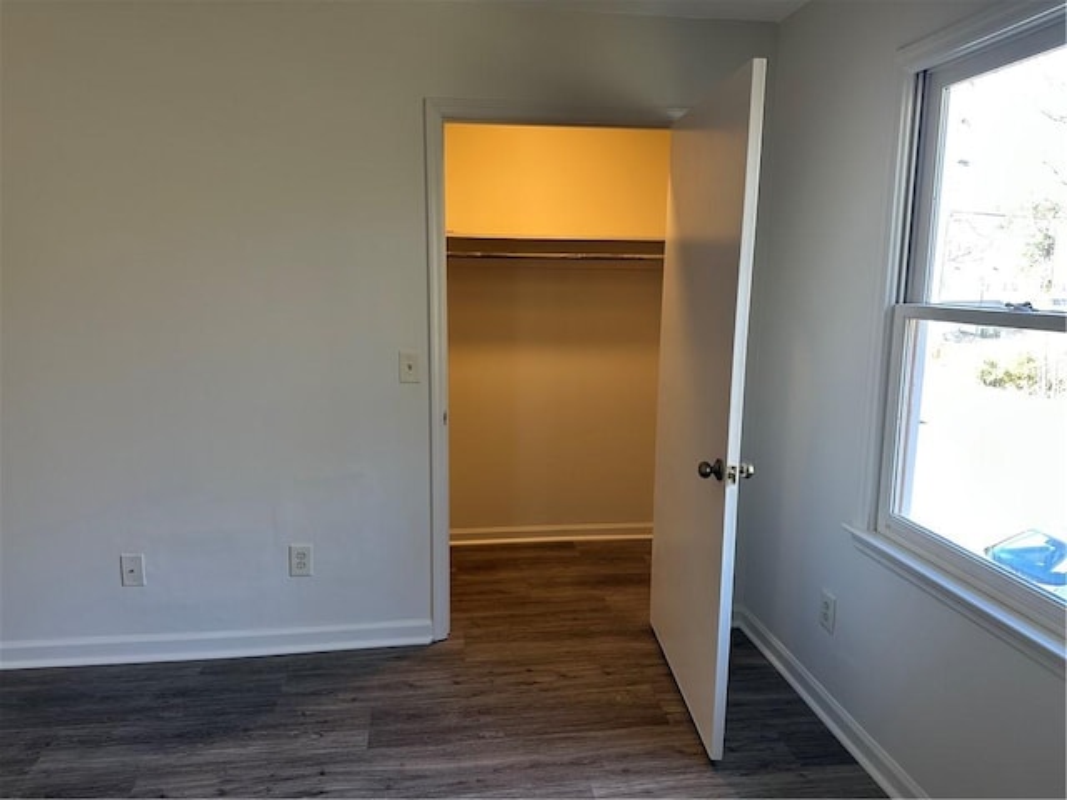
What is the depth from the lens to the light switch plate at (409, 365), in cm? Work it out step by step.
Edges: (409, 351), (409, 384)
Actual size across the line of sight ≈ 11.9 cm
Size in the image = 384 − 351 = 33 px
Focal length ≈ 700 px
Depth = focal length × actual size ÷ size in the image = 700 × 11.9 ÷ 33 = 252.4 cm
